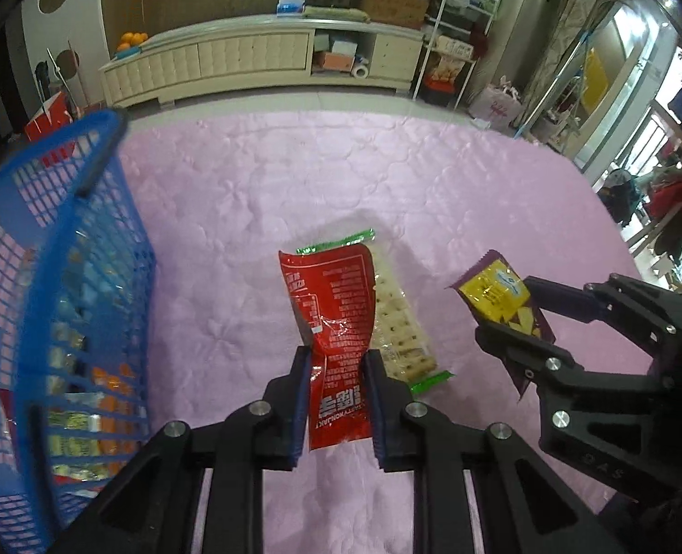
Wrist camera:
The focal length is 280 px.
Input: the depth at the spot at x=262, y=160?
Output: 0.274 m.
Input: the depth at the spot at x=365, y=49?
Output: 1.115 m.
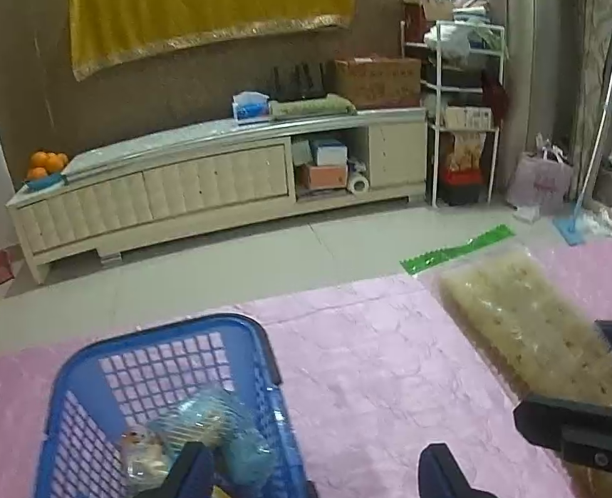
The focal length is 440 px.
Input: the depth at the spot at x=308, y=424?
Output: 0.395 m.
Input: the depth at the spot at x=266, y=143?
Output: 1.600 m.
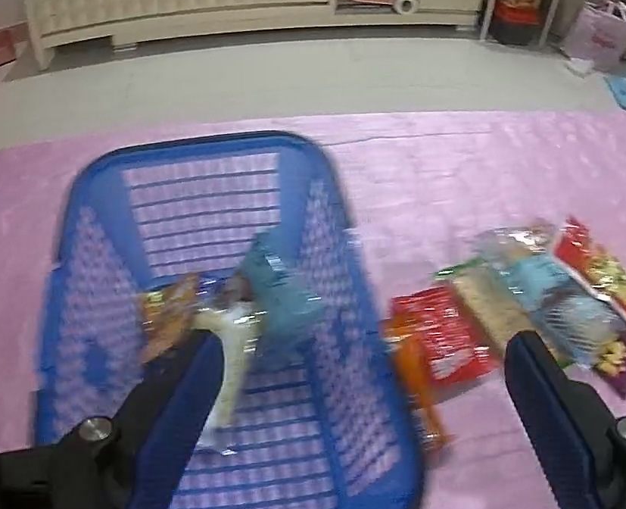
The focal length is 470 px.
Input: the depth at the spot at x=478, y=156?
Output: 0.497 m.
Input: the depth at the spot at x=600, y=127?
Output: 0.546 m.
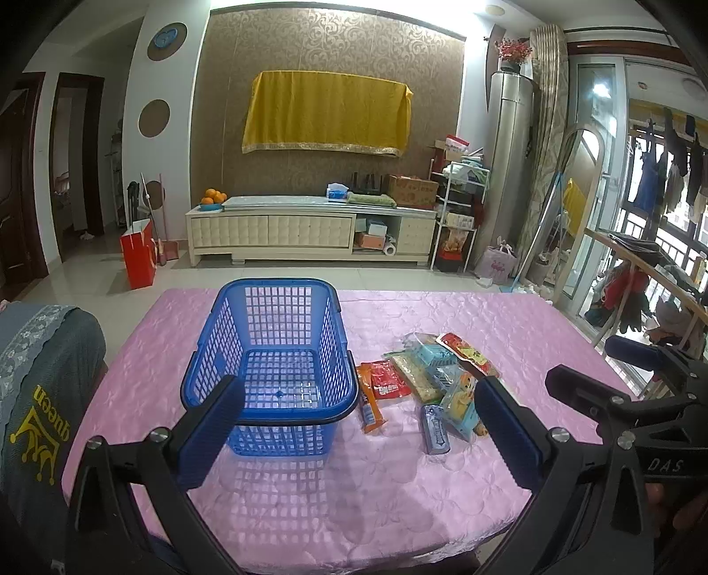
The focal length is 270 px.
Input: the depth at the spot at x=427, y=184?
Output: 1.717 m.
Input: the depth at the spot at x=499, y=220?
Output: 1.792 m.
